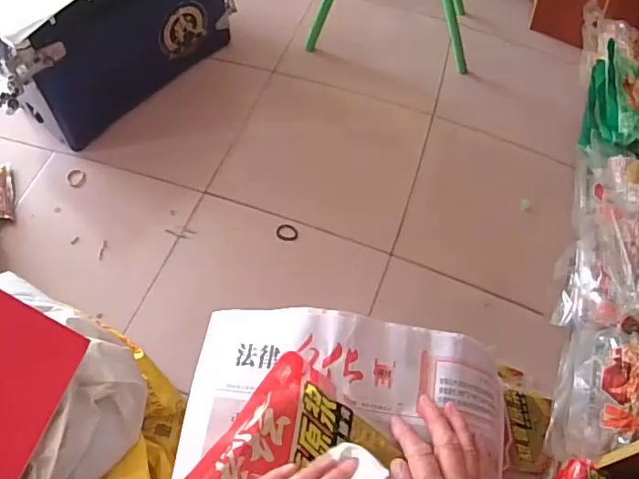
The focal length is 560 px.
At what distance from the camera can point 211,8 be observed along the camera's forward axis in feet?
4.08

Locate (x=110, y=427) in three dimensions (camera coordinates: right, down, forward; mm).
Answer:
(-273, 252, 683)

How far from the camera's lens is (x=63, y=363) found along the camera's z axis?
2.069 ft

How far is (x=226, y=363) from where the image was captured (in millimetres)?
478

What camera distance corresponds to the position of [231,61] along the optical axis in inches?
52.59

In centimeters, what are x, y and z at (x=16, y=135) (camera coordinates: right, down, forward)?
(-71.9, -27.3, 121.1)

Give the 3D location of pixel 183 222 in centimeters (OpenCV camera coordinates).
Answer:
(-26.9, -3.4, 109.2)

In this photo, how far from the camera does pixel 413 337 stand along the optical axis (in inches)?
19.35

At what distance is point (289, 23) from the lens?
1.45 meters

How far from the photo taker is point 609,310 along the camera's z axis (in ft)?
2.74

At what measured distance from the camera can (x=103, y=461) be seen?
66.9 cm

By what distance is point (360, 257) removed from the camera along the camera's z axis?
3.537ft

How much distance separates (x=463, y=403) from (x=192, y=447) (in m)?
0.24
